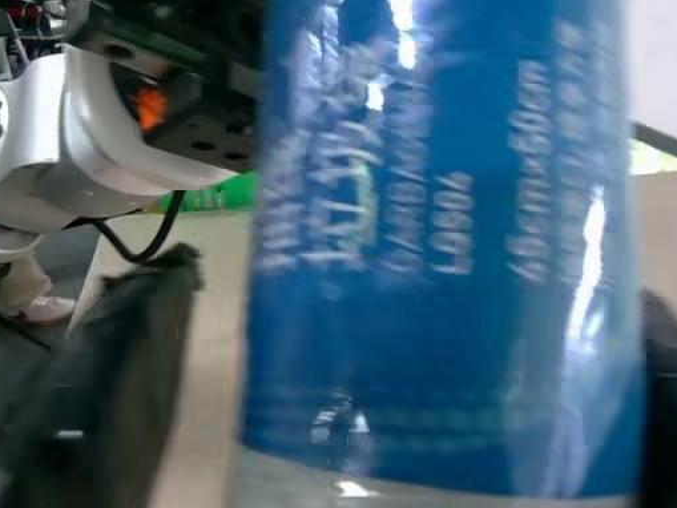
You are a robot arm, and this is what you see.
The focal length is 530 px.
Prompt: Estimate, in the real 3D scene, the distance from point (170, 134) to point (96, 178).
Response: 7.3 cm.

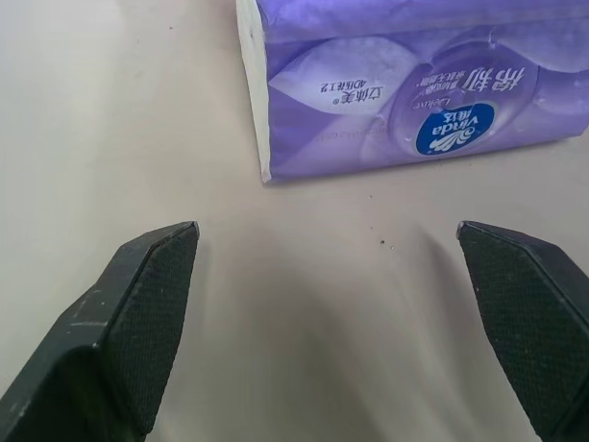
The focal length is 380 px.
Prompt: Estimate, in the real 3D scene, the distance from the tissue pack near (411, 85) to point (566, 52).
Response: 4.7 cm.

